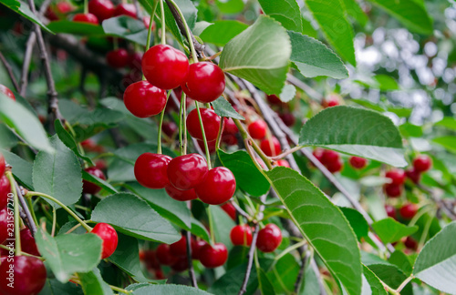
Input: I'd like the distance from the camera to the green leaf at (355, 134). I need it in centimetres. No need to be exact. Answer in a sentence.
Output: The depth at the green leaf at (355, 134) is 31 centimeters.
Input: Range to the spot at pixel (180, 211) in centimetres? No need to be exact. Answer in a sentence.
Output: The estimated depth of the spot at pixel (180, 211) from the camera is 35 centimeters.
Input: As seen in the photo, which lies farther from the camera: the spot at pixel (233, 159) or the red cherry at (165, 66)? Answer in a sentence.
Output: Between the spot at pixel (233, 159) and the red cherry at (165, 66), the object deeper in the scene is the spot at pixel (233, 159).
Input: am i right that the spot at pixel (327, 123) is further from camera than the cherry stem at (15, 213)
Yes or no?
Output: Yes.
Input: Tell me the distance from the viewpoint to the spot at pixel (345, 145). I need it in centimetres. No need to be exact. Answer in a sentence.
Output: The spot at pixel (345, 145) sits 31 centimeters from the camera.
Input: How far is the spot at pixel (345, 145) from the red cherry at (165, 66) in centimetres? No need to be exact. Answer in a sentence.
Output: Taking depth into account, the spot at pixel (345, 145) and the red cherry at (165, 66) are 11 centimeters apart.
